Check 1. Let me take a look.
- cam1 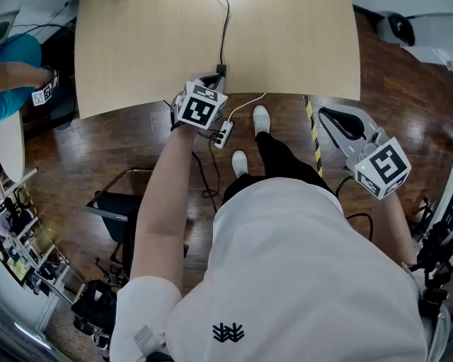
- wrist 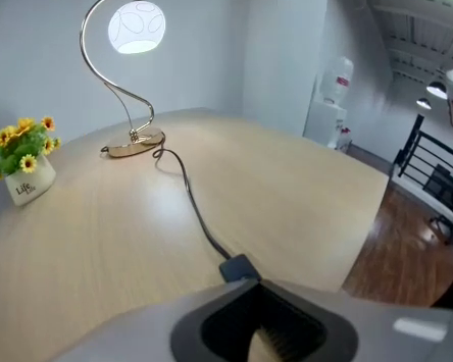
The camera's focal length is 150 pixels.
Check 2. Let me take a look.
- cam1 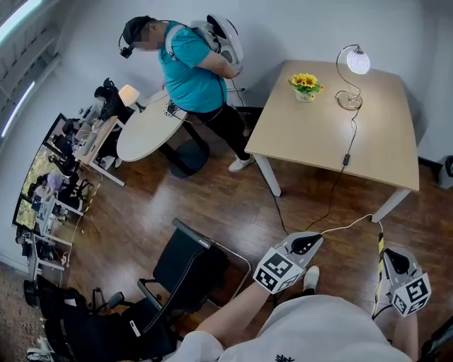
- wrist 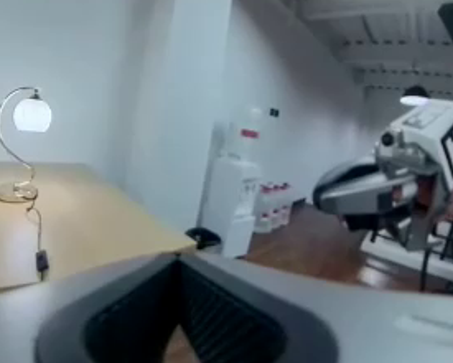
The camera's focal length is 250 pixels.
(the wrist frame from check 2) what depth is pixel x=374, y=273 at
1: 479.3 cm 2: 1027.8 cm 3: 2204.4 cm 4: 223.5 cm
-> 4: 223.5 cm
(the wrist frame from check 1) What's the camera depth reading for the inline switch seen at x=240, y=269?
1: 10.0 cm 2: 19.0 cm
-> 1: 10.0 cm
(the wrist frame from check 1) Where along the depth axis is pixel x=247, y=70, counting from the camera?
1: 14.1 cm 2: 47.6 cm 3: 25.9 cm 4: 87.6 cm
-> 4: 87.6 cm
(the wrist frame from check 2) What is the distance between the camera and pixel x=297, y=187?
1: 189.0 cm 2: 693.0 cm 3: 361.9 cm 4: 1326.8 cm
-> 3: 361.9 cm
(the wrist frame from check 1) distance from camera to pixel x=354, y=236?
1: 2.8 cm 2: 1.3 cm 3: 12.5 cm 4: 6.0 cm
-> 3: 12.5 cm
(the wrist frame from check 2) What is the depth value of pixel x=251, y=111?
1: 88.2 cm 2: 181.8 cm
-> 2: 181.8 cm
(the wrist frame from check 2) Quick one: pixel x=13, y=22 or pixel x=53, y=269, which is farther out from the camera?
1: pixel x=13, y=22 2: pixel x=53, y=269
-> 1: pixel x=13, y=22
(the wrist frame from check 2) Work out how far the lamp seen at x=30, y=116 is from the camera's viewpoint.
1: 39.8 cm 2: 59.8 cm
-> 2: 59.8 cm
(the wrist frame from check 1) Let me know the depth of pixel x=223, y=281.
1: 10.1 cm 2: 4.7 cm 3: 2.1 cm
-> 1: 10.1 cm
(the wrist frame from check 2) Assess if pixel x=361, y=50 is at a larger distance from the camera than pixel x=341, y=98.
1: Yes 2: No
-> 2: No
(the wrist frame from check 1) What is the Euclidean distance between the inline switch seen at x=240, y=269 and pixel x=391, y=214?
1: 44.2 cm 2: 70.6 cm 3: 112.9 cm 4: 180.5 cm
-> 4: 180.5 cm
